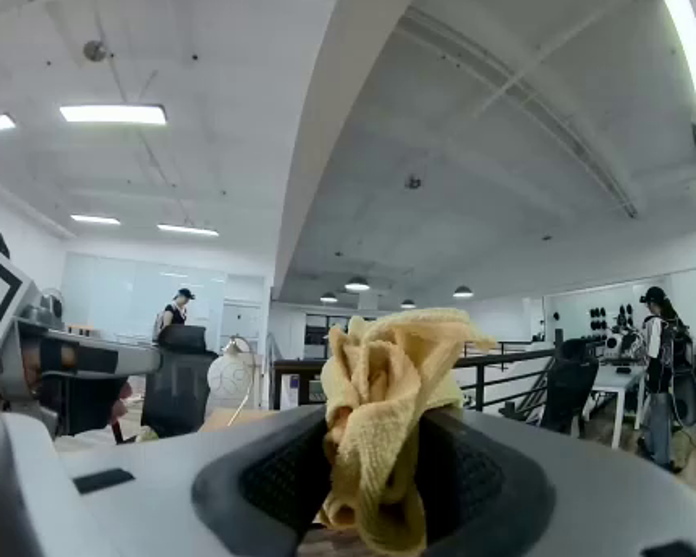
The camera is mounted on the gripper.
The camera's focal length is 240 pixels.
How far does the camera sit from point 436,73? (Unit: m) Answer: 1.76m
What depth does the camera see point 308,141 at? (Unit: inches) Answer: 46in
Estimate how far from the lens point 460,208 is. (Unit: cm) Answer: 401cm
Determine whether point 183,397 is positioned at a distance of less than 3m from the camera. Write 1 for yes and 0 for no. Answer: 1
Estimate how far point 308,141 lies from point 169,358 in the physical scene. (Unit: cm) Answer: 148cm
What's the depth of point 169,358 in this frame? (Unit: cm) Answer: 131cm
